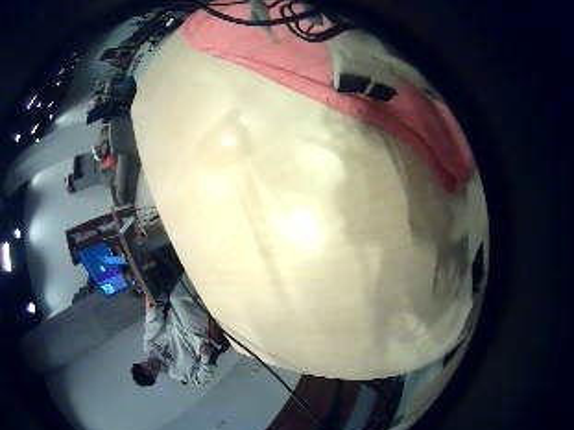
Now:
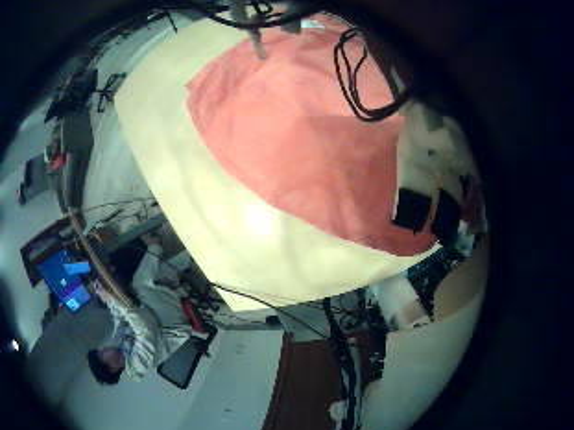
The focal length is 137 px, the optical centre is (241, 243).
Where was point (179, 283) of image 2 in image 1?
hidden
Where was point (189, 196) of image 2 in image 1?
[183, 223]
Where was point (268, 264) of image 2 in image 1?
[272, 329]
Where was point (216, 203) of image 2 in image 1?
[208, 238]
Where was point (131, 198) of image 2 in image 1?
hidden
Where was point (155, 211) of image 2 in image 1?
hidden
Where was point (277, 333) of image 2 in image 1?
hidden
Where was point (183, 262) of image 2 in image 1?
hidden
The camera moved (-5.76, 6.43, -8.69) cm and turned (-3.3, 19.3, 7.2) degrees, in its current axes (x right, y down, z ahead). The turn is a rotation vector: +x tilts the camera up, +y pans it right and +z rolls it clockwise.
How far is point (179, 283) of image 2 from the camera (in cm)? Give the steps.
Match in image 1: hidden, so can't triangulate
Depth ≈ 176.0 cm
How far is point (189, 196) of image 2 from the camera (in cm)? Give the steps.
Match in image 1: (183, 223)
Lens distortion: small
With the camera's turn undone = (183, 223) rotated by (3.3, -19.3, -7.2) degrees = (112, 222)
Parallax in x = 112 - 189 = -77 px
Pixels from centre = 112 - 241 = -129 px
Depth = (focal length * move right - pixels from centre * move ahead) / parallax = (137 * (-5.76) - (-129) * (-8.69)) / (-77) = (-789.12 - 1121.01) / (-77) = -1910.13 / (-77) = 24.8 cm
